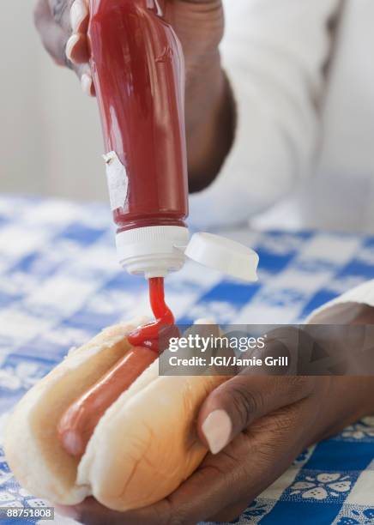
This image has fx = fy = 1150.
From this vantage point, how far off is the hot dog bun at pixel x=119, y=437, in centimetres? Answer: Roughly 55.8 cm.
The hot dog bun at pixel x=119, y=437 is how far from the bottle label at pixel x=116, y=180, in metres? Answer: Approximately 0.140 m.
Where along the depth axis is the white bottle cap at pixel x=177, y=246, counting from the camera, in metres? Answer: The white bottle cap at pixel x=177, y=246 sits about 0.604 m away.
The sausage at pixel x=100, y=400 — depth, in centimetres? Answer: Roughly 57.8 cm.
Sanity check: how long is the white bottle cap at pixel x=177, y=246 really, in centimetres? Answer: It's about 7.3 cm long.
